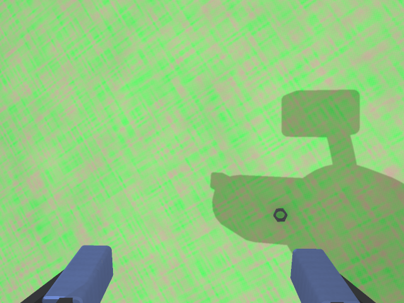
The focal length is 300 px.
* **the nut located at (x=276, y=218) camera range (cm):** 23.9
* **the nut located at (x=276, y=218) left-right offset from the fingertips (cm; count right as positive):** 5.9
